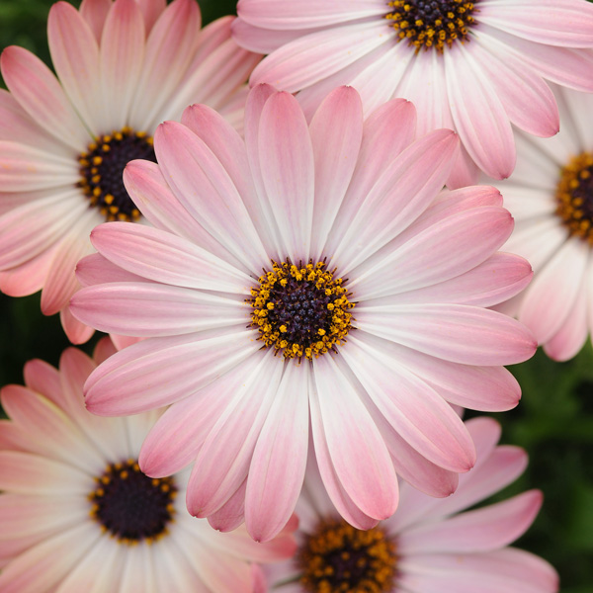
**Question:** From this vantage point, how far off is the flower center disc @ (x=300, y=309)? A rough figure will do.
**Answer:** 6 in

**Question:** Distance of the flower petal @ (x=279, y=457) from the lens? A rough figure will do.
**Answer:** 6 in

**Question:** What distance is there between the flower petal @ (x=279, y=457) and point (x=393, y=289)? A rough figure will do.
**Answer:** 1 in

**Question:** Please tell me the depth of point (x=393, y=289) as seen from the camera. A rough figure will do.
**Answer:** 6 in

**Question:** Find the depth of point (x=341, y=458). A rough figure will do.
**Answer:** 6 in

